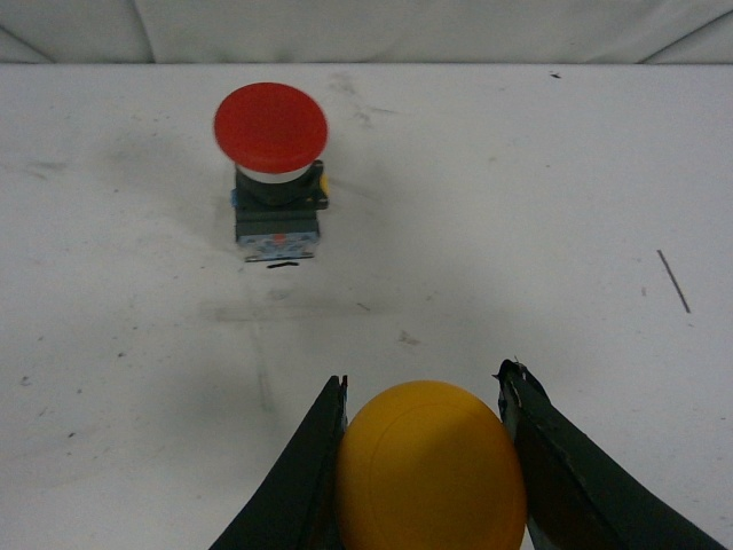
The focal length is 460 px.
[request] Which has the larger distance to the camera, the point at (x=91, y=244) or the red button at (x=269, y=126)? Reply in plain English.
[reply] The point at (x=91, y=244) sits farther back.
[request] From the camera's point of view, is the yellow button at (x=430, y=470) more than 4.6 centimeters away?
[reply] Yes.
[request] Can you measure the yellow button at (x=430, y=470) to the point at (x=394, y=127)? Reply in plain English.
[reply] About 22.0 centimeters apart.
